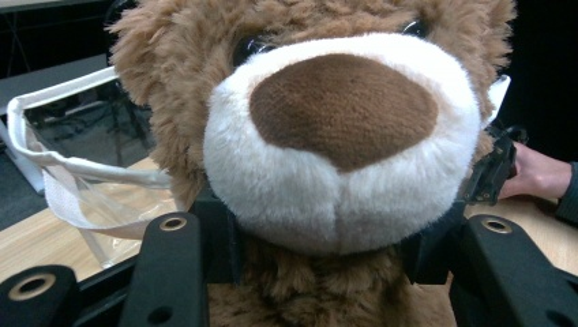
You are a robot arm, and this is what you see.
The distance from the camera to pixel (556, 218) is 0.402 metres.
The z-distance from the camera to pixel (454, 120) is 0.064 metres.
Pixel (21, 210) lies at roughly 1.229 metres from the camera.
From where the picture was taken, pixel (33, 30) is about 1.420 metres away.
